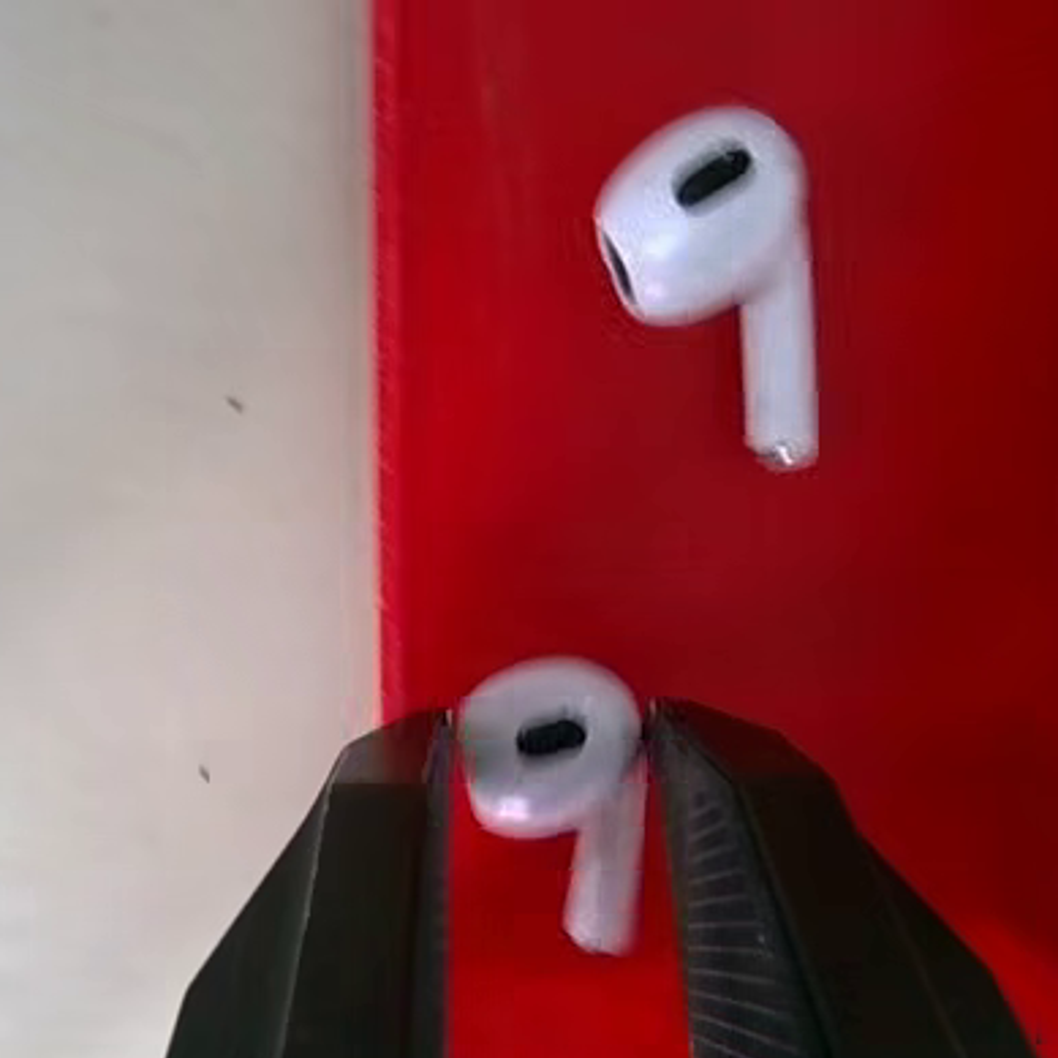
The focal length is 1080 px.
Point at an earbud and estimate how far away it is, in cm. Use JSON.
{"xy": [697, 216], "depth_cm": 10.0}
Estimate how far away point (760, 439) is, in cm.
11.5
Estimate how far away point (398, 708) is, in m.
0.118
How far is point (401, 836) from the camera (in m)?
0.072
